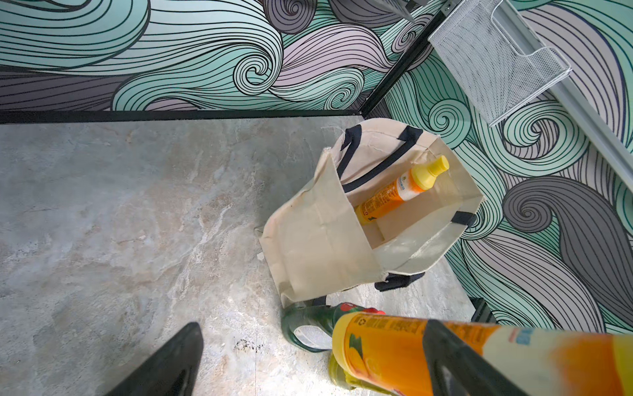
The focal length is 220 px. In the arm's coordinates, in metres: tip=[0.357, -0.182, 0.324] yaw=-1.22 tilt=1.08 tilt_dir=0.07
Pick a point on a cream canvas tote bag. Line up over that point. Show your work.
Cream canvas tote bag: at (318, 240)
Going straight down, the gripper lands at: (215, 339)
Gap right in the picture ≈ 0.081 m
Gap up in the picture ≈ 0.101 m
Picture right, in the arm's axes = (cos(yaw), sin(yaw)) = (cos(-1.22), sin(-1.22)) = (0.344, -0.939)
Picture up, in the arm's axes = (-sin(yaw), cos(yaw)) = (0.939, 0.344)
Move = gap right × picture right + gap up × picture up = 0.081 × (0.344, -0.939) + 0.101 × (0.939, 0.344) = (0.123, -0.041) m
Goal = tip + move = (0.357, -0.182) + (0.123, -0.041) = (0.480, -0.223) m
Length of the move = √(0.123² + (-0.041)²) = 0.130 m
Lined up before the move (within 0.02 m)? 0.130 ≥ 0.02, so no
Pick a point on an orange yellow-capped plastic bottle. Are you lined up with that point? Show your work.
Orange yellow-capped plastic bottle: at (398, 192)
Going straight down, the gripper lands at: (215, 339)
Gap right in the picture ≈ 0.304 m
Gap up in the picture ≈ 0.259 m
Picture right, in the arm's axes = (cos(yaw), sin(yaw)) = (cos(-1.22), sin(-1.22)) = (0.344, -0.939)
Picture up, in the arm's axes = (-sin(yaw), cos(yaw)) = (0.939, 0.344)
Move = gap right × picture right + gap up × picture up = 0.304 × (0.344, -0.939) + 0.259 × (0.939, 0.344) = (0.348, -0.196) m
Goal = tip + move = (0.357, -0.182) + (0.348, -0.196) = (0.705, -0.378) m
Length of the move = √(0.348² + (-0.196)²) = 0.399 m
Lined up (within 0.02 m)? 0.399 ≥ 0.02, so no
